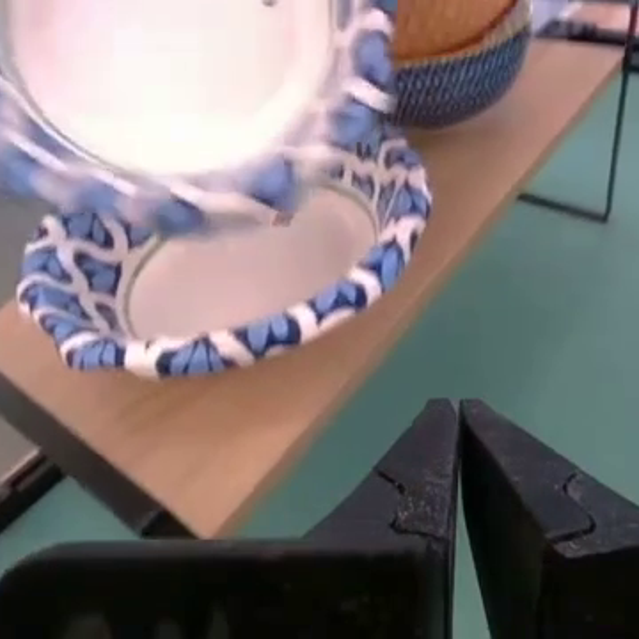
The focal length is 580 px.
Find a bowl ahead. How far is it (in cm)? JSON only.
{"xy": [126, 318], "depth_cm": 27.5}
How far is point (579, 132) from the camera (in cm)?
61.6
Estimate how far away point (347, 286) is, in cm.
21.5
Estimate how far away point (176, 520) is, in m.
0.199
